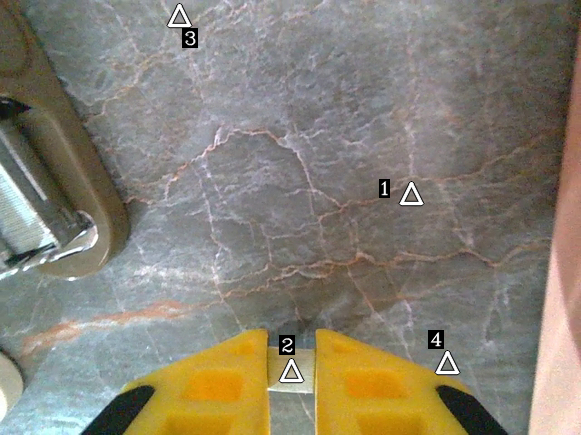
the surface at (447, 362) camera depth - 3.8 inches
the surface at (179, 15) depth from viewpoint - 2.9 inches
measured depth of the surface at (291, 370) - 3.6 inches
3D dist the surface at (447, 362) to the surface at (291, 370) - 1.7 inches
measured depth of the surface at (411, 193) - 3.2 inches
